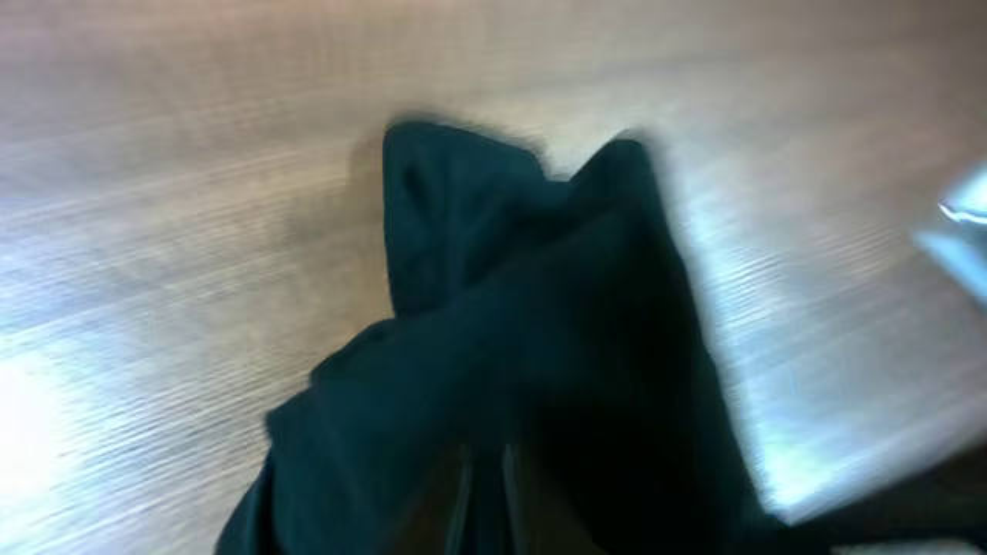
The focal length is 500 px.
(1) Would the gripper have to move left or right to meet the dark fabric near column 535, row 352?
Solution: right
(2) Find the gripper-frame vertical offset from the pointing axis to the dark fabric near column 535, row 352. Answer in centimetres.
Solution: 5.3 down
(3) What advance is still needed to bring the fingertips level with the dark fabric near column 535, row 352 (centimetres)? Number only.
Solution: 11.1
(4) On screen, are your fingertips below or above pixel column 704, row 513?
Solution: above
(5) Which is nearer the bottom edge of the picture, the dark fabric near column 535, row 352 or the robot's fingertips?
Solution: the robot's fingertips
